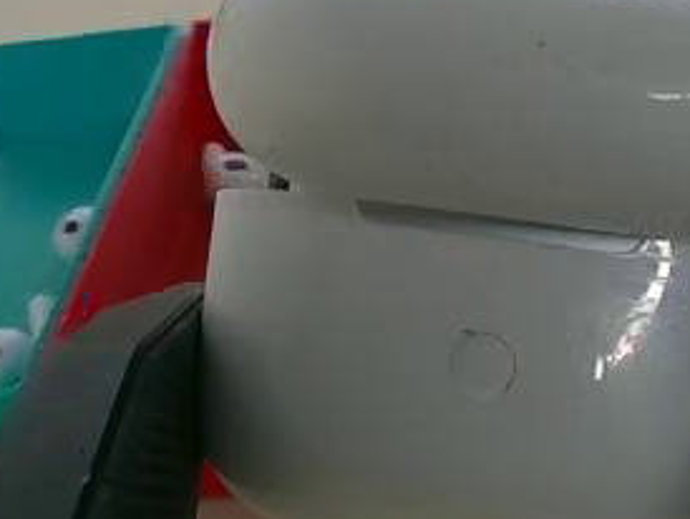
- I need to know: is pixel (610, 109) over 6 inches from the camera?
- nope
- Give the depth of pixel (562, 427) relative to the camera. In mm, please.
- about 83 millimeters
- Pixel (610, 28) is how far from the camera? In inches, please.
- about 3.1 inches
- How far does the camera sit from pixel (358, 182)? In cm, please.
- about 8.5 centimeters
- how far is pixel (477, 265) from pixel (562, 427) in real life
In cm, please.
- about 1.5 centimeters
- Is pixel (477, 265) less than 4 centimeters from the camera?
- nope
